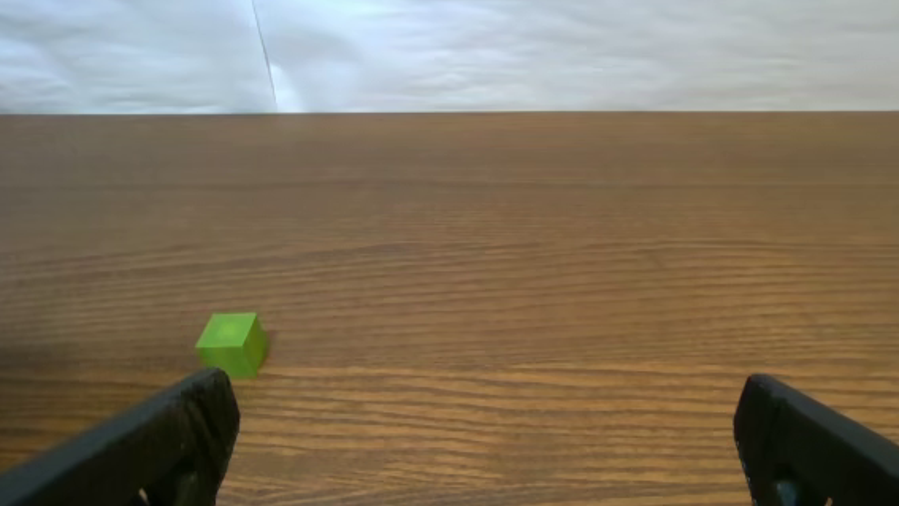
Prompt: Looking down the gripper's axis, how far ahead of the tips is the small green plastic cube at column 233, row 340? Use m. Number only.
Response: 0.153

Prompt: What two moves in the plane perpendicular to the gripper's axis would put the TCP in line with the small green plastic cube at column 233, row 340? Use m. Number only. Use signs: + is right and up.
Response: -0.142, -0.112

